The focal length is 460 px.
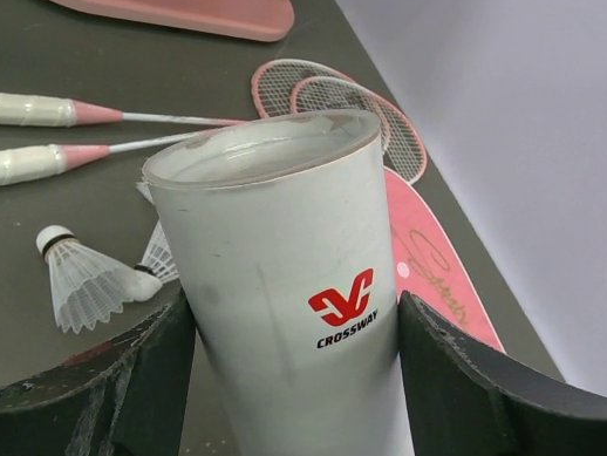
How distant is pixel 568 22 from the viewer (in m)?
0.62

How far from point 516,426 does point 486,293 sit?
0.62 meters

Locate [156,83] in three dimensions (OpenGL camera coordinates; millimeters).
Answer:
(-163, 160, -515)

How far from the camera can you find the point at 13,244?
349mm

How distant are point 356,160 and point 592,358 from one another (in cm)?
69.1

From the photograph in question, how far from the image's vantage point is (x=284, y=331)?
0.12 meters

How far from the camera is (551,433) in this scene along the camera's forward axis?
5.7 centimetres

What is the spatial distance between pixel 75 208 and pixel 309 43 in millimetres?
493

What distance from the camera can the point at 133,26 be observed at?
0.54 m

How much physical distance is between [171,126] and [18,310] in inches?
9.54

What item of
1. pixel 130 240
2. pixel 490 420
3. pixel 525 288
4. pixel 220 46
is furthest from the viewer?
pixel 525 288

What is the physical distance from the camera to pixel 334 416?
0.424 ft

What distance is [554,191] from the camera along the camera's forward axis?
25.71 inches

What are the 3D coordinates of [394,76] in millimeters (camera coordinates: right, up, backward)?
(165, 274, -839)

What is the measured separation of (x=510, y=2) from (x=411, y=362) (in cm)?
71.5

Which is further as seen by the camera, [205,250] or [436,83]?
[436,83]

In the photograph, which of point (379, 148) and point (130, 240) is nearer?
point (379, 148)

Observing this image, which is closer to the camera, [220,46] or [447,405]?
[447,405]

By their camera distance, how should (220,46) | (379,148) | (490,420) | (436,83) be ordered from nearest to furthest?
1. (490,420)
2. (379,148)
3. (220,46)
4. (436,83)

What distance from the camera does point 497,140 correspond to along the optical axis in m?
0.71

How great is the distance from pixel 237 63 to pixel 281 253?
558 millimetres

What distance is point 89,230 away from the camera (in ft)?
1.27

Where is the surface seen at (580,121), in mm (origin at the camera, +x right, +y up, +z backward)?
(378, 145, -619)
